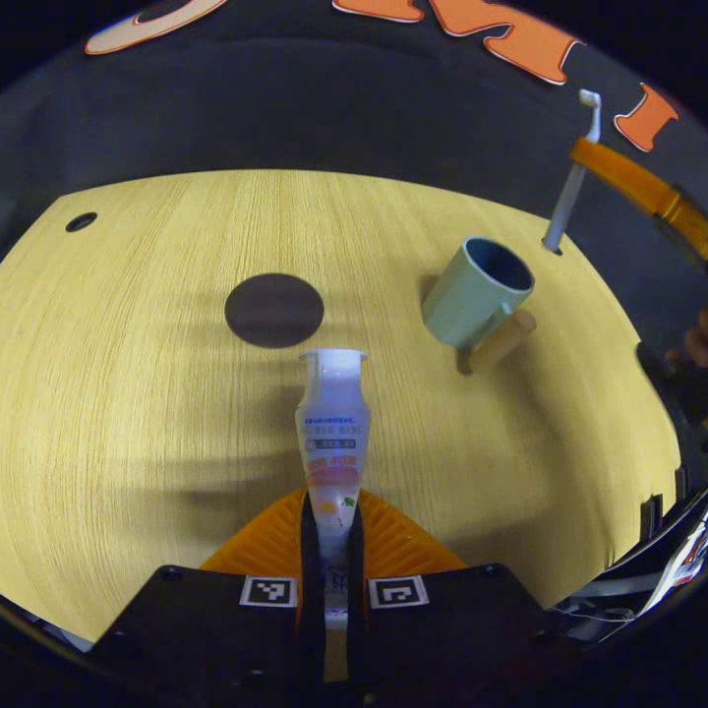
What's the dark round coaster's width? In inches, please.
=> Somewhere near 3.5 in.
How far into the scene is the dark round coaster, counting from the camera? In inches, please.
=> Somewhere near 10.5 in.
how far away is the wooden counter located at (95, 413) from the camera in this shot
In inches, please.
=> 7.3 in.
